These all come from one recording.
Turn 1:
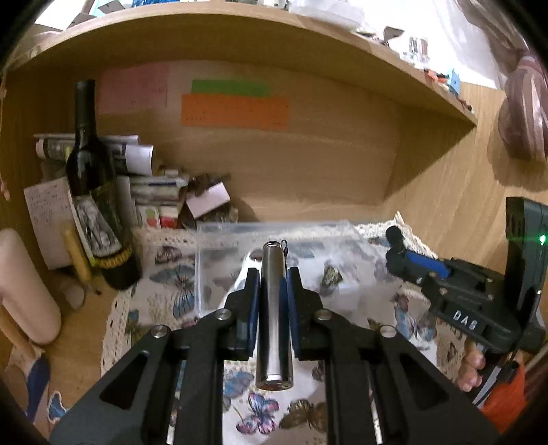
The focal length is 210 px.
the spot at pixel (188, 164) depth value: 37.0 cm
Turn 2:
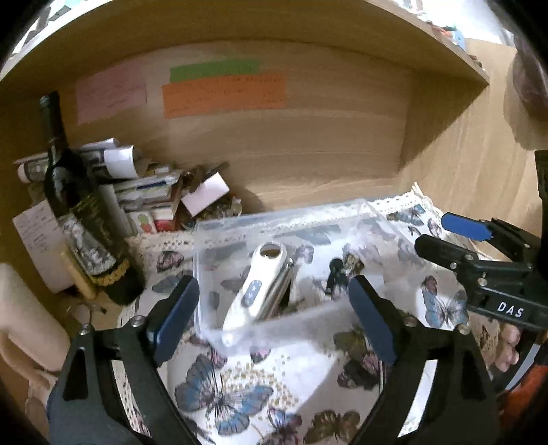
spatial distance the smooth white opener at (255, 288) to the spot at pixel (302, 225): 16.7 cm
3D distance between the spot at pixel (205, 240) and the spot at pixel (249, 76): 27.2 cm
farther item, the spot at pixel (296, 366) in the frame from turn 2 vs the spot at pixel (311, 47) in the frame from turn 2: the spot at pixel (311, 47) in the frame from turn 2
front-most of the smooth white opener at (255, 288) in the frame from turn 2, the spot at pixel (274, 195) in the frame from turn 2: the smooth white opener at (255, 288) in the frame from turn 2
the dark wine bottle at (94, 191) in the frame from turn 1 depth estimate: 17.1 cm
